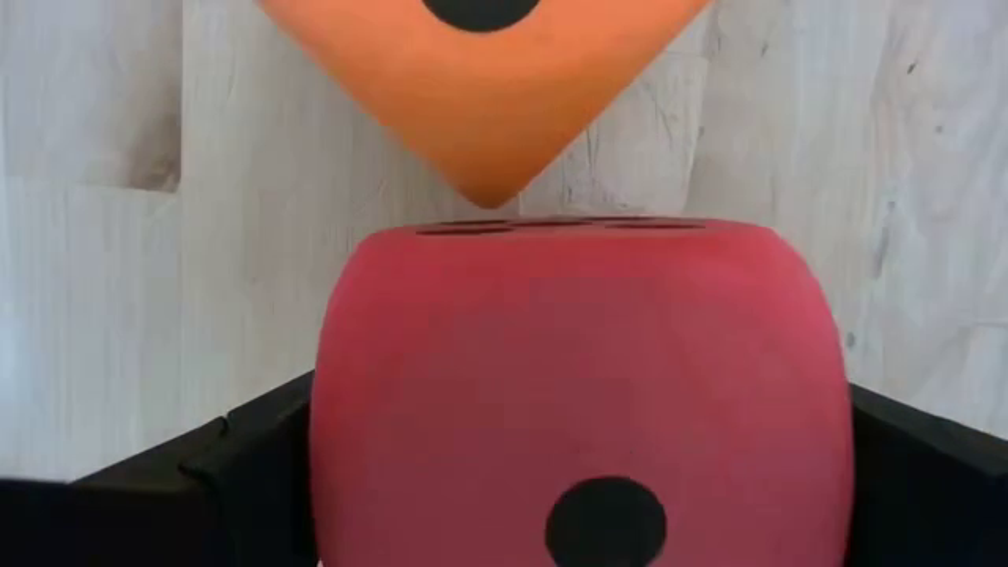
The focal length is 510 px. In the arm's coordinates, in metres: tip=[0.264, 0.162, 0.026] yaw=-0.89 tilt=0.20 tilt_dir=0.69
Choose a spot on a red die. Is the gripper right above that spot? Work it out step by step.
Red die: at (577, 392)
Going straight down, the gripper lands at: (557, 374)
Gap right in the picture: about -0.002 m
Gap up in the picture: about 0.012 m, after correcting for the viewing angle (in raw pixels, the point is below the landing spot)
Picture right, in the arm's axes = (cos(yaw), sin(yaw)) = (cos(-0.89), sin(-0.89)) = (0.629, -0.777)
Picture up, in the arm's axes = (-sin(yaw), cos(yaw)) = (0.777, 0.629)
Move = gap right * picture right + gap up * picture up = -0.002 * (0.629, -0.777) + 0.012 * (0.777, 0.629) = (0.008, 0.009) m
Target = tip + move = (0.264, 0.162) + (0.008, 0.009) = (0.272, 0.171) m
Distance to move = sqrt(0.008^2 + 0.009^2) = 0.012 m
Lined up (within 0.02 m)? 0.012 < 0.02, so yes
